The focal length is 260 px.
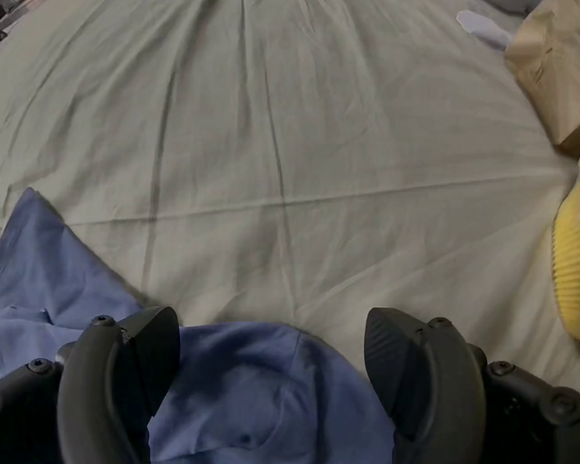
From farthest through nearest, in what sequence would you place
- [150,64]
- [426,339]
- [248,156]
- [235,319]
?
[150,64]
[248,156]
[235,319]
[426,339]

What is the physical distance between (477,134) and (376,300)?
149mm

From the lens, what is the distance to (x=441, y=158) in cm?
14.7

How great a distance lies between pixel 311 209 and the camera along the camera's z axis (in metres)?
0.135

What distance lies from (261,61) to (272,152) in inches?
3.43

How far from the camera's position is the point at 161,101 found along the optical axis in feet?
0.505

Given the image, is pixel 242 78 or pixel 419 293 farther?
pixel 242 78

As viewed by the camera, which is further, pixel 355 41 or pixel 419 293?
pixel 355 41

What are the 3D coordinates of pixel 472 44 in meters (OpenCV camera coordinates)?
(0.219, -0.205, 0.191)

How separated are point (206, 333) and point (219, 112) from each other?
0.133 metres

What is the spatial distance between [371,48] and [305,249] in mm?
182

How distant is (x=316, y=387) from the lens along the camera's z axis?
4.34 inches

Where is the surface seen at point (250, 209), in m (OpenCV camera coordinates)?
(-0.021, -0.012, 0.134)

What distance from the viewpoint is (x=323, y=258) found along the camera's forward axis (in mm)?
128

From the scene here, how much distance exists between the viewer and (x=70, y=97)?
15.7cm

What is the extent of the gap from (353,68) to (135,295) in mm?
214

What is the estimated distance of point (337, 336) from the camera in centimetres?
11.9

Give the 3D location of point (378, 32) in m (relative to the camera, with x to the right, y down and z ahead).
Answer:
(0.089, -0.185, 0.184)

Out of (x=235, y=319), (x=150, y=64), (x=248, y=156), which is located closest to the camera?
(x=235, y=319)

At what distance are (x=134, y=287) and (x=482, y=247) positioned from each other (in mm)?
204

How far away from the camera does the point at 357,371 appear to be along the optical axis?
114 mm

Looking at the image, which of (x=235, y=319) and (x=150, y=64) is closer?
(x=235, y=319)

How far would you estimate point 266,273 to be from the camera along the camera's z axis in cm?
12.6
